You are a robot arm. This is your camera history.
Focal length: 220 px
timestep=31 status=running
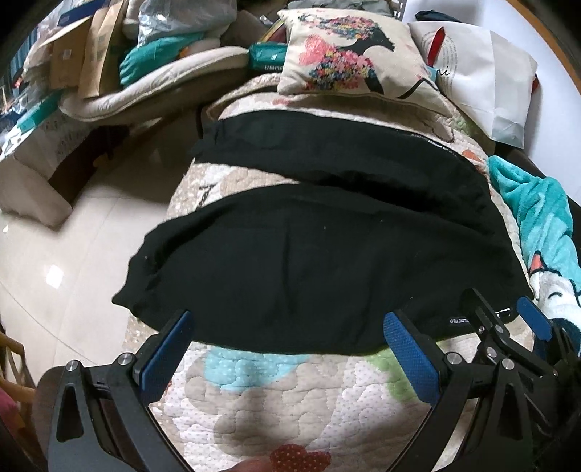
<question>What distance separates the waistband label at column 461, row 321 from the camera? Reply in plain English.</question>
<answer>The camera sees the waistband label at column 461, row 321 at a depth of 18 centimetres.</answer>
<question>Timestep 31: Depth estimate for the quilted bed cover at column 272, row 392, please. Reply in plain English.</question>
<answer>The camera is separated from the quilted bed cover at column 272, row 392 by 14 centimetres.</answer>
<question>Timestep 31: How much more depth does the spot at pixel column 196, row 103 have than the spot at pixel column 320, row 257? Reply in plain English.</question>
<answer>With the spot at pixel column 320, row 257 set to zero depth, the spot at pixel column 196, row 103 sits at 23 centimetres.</answer>
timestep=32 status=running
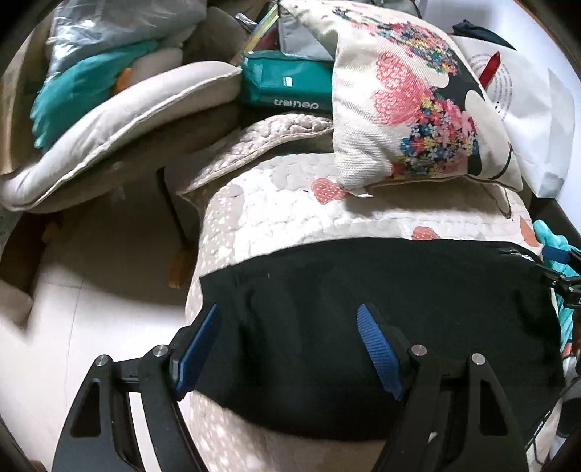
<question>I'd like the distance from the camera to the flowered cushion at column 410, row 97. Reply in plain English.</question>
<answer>The flowered cushion at column 410, row 97 has a depth from the camera of 16 centimetres.</answer>
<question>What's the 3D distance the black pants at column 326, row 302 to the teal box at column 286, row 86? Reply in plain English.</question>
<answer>Going straight from the black pants at column 326, row 302 to the teal box at column 286, row 86 covers 27 centimetres.</answer>
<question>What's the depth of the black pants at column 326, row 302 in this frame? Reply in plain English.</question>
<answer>The estimated depth of the black pants at column 326, row 302 from the camera is 15 centimetres.</answer>
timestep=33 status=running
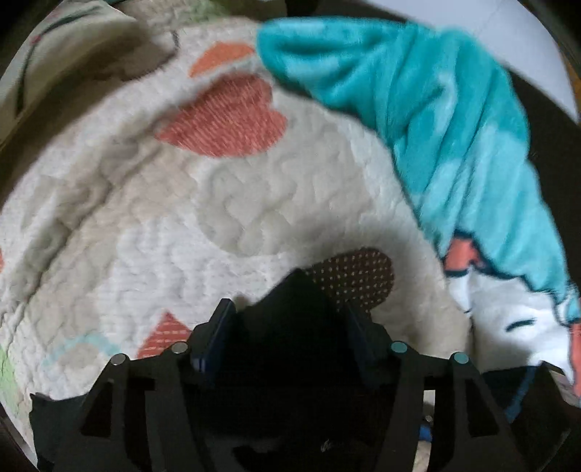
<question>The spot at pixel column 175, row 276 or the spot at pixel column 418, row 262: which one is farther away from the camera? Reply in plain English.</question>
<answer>Ranking the spot at pixel column 175, row 276 and the spot at pixel column 418, row 262 by depth, the farther comes out as the spot at pixel column 418, row 262.</answer>
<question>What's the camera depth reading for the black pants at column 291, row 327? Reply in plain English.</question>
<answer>In this image, the depth of the black pants at column 291, row 327 is roughly 12 centimetres.</answer>
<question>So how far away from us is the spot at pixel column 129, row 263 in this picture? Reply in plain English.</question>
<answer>In camera coordinates, the spot at pixel column 129, row 263 has a depth of 11 centimetres.</answer>
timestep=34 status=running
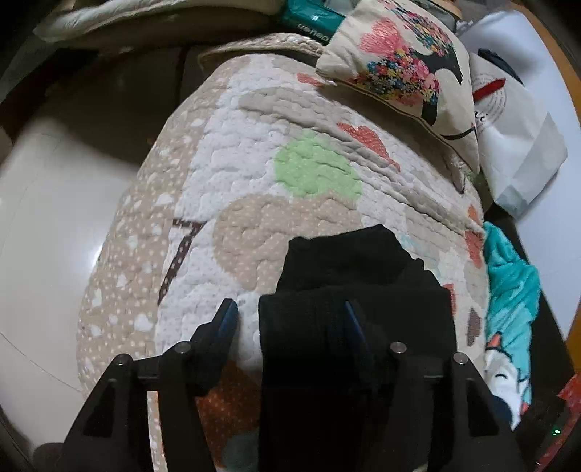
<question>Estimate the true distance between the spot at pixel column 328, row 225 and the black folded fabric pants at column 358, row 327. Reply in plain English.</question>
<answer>Going straight from the spot at pixel column 328, row 225 to the black folded fabric pants at column 358, row 327 covers 11 centimetres.</answer>
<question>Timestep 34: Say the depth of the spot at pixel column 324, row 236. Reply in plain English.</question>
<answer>Measured from the camera, the spot at pixel column 324, row 236 is 17 centimetres away.</answer>
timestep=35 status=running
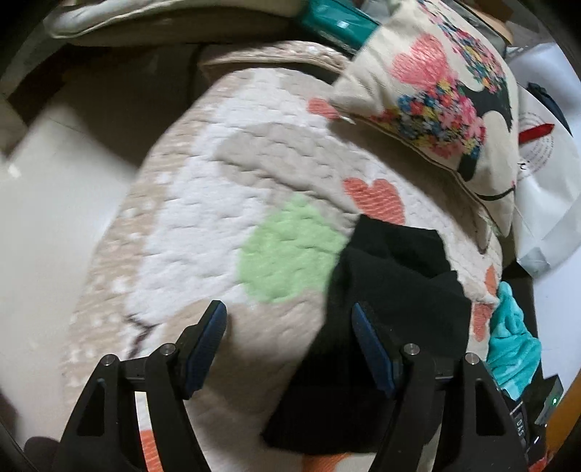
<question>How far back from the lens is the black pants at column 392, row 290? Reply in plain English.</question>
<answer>The camera is separated from the black pants at column 392, row 290 by 14 centimetres.</answer>
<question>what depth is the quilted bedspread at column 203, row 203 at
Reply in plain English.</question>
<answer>The quilted bedspread at column 203, row 203 has a depth from the camera of 15 centimetres.</answer>
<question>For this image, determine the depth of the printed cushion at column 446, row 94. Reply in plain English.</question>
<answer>The distance from the camera to the printed cushion at column 446, row 94 is 15 centimetres.</answer>
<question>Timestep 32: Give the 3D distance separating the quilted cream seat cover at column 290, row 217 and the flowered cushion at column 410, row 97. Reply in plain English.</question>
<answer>distance from the quilted cream seat cover at column 290, row 217 to the flowered cushion at column 410, row 97 is roughly 17 centimetres</answer>
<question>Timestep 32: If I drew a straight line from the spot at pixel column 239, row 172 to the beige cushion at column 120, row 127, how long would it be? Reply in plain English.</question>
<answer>The spot at pixel column 239, row 172 and the beige cushion at column 120, row 127 are 16 centimetres apart.</answer>
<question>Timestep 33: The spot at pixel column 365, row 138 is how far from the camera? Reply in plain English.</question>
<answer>The spot at pixel column 365, row 138 is at a depth of 17 centimetres.</answer>
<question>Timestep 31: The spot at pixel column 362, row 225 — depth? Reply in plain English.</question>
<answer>The depth of the spot at pixel column 362, row 225 is 23 centimetres.</answer>
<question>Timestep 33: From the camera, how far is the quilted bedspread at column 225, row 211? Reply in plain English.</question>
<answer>The quilted bedspread at column 225, row 211 has a depth from the camera of 13 centimetres.</answer>
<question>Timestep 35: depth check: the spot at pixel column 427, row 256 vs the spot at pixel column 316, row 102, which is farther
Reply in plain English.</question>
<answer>Measured from the camera, the farther of the spot at pixel column 427, row 256 and the spot at pixel column 316, row 102 is the spot at pixel column 316, row 102.</answer>
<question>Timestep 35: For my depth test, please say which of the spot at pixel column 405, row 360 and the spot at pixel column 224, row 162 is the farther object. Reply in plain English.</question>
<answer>Comparing the spot at pixel column 405, row 360 with the spot at pixel column 224, row 162, the object at greater depth is the spot at pixel column 224, row 162.</answer>
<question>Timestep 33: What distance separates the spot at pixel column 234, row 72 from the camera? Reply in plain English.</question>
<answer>The range from the camera to the spot at pixel column 234, row 72 is 14 centimetres.</answer>
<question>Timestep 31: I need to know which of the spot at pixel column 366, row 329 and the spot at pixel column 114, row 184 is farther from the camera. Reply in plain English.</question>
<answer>For the spot at pixel column 366, row 329 versus the spot at pixel column 114, row 184, the deeper object is the spot at pixel column 114, row 184.</answer>
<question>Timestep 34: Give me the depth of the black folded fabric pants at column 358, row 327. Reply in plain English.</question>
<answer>By my estimate, the black folded fabric pants at column 358, row 327 are 9 centimetres from the camera.</answer>
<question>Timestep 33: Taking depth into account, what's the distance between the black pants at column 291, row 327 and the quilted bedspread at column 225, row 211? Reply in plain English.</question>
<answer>The Euclidean distance from the black pants at column 291, row 327 to the quilted bedspread at column 225, row 211 measures 8 centimetres.</answer>
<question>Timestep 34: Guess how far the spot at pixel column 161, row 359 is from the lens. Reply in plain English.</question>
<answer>Along the camera's viewing axis, the spot at pixel column 161, row 359 is 6 centimetres out.</answer>
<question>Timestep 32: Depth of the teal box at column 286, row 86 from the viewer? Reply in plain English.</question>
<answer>Looking through the camera, the teal box at column 286, row 86 is about 24 centimetres away.</answer>
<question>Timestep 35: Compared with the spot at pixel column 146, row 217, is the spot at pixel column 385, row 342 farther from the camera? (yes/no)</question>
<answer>no</answer>
